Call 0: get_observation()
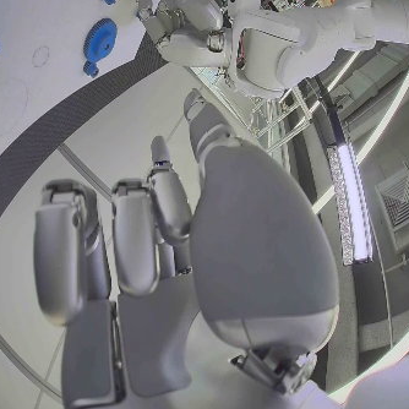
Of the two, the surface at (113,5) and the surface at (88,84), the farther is the surface at (88,84).
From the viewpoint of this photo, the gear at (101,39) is 6.3 inches away.
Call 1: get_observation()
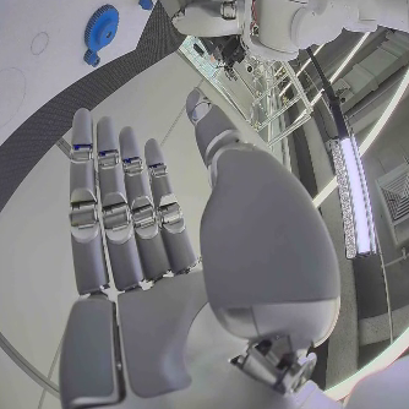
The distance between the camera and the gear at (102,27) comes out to 5.8 inches.
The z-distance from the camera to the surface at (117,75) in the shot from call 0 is 12.6 inches.
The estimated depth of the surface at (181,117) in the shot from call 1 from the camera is 53.2 inches.
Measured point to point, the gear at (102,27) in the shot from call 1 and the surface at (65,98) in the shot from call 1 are 4.9 inches apart.
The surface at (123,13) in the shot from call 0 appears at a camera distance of 6.7 inches.
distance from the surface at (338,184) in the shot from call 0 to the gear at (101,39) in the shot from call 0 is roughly 30.2 inches
